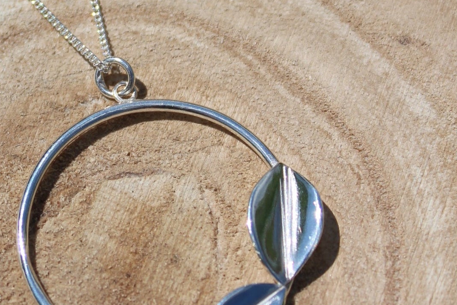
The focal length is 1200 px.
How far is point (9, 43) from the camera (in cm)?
16.8
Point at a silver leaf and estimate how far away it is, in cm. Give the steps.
Pixel: (284, 222)
Endpoints: (283, 164), (285, 284)
Apparent size = √((285 − 283)² + (284 − 164)²) = 120 px
Physical size ≈ 1.6 cm
Depth = focal length × physical size ÷ apparent size = 1200 × 1.6 ÷ 120 = 16.0 cm
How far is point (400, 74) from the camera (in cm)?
16.3
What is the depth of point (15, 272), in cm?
15.8
